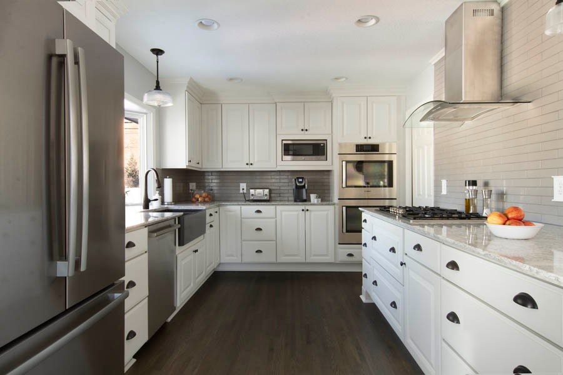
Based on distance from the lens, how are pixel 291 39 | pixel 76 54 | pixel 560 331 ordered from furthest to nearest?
pixel 291 39, pixel 76 54, pixel 560 331

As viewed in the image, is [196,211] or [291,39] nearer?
[291,39]

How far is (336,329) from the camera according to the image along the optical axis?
2.29 meters

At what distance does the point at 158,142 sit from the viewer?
136 inches

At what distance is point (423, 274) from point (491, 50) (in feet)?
5.41

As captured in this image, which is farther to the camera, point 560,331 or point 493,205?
point 493,205

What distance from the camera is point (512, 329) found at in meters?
0.97

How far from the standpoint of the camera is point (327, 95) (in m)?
3.99

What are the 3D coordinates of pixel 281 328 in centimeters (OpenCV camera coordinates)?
(0, 114, 230)

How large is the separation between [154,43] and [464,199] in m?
3.03

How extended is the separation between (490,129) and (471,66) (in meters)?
0.48

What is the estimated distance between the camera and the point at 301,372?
5.80 feet

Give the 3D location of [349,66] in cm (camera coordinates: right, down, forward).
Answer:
(76, -134, 315)

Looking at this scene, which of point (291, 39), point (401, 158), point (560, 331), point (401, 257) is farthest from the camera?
point (401, 158)

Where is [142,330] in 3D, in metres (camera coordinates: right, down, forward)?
(-0.93, 0.96, 1.91)

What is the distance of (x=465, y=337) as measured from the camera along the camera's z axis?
124 cm

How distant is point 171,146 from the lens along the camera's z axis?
11.4ft

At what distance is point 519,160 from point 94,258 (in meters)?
2.41

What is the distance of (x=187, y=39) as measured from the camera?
2506mm

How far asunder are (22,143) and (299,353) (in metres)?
1.92

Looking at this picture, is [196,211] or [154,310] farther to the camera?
[196,211]

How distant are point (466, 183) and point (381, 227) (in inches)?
28.5

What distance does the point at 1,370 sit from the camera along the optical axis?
760mm
